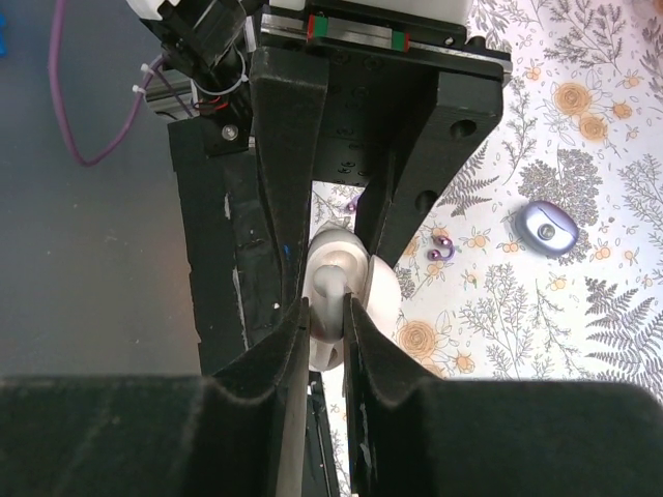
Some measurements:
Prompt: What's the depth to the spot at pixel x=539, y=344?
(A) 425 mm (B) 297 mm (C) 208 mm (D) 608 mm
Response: A

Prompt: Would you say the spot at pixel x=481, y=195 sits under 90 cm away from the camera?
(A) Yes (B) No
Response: A

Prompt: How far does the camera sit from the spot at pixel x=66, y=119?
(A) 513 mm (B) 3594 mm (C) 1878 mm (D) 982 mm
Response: A

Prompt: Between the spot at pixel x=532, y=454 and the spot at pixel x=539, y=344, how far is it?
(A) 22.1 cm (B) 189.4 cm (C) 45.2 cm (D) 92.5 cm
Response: C

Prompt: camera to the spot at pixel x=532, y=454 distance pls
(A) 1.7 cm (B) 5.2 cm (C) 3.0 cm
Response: C

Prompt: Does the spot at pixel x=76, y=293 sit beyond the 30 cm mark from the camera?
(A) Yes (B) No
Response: A

